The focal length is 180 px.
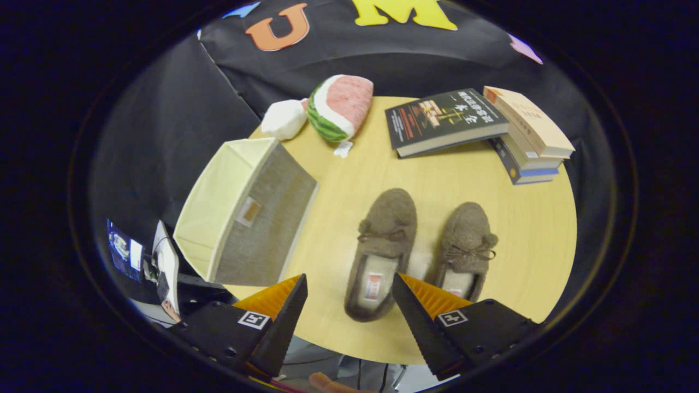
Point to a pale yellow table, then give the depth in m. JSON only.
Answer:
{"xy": [437, 180], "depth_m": 0.319}

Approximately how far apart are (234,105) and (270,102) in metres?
0.249

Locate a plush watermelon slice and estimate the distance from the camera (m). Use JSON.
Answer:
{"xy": [338, 106], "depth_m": 0.346}

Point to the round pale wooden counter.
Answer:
(534,229)

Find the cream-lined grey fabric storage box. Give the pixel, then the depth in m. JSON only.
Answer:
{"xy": [246, 213], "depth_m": 0.217}

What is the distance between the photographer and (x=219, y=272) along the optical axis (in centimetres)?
16.9

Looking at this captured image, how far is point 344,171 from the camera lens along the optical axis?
1.273 ft

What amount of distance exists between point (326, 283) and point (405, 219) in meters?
0.182

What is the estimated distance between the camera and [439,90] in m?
0.468

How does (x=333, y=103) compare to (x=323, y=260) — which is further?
(x=333, y=103)

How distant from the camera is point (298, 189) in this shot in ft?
1.079

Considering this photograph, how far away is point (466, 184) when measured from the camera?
296mm

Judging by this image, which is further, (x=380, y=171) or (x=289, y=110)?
(x=289, y=110)

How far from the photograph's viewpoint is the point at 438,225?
0.894 ft

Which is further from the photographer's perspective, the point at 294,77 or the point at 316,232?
the point at 294,77

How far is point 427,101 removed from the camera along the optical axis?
34.2cm

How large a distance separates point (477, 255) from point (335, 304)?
9.26 inches

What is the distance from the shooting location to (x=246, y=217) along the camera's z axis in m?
0.218

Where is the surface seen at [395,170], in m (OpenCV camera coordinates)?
(0.084, -0.071, 0.357)

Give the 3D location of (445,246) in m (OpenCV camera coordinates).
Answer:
(0.123, 0.072, 0.207)

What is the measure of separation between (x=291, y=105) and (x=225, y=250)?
0.491m
